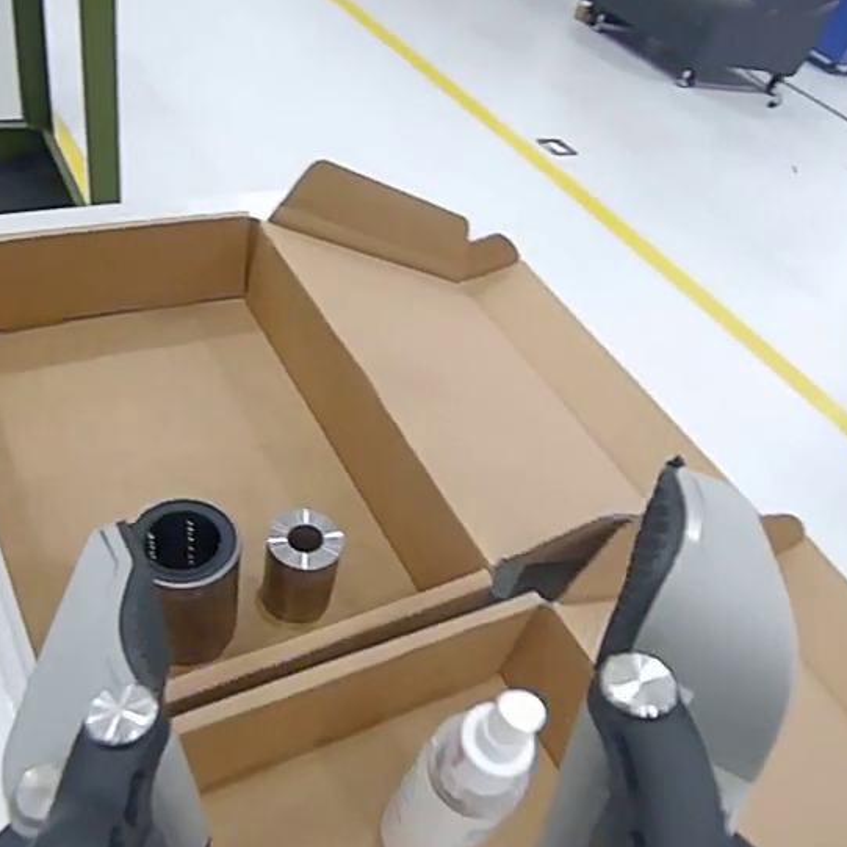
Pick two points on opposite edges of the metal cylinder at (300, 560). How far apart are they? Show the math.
Actual size ≈ 6.2 cm
Endpoints: (284, 622), (313, 510)
Apparent size = √((313 − 284)² + (622 − 510)²) = 116 px
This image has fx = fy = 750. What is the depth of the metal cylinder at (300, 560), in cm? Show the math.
Depth = focal length × actual size / apparent size = 750 × 6.2 / 116 = 40.1 cm
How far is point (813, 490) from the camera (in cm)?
157.6
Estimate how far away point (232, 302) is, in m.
0.548
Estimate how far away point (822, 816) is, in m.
0.358
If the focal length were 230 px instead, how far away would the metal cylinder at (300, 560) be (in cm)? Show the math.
Depth = focal length × actual size / apparent size = 230 × 6.2 / 116 = 12.3 cm
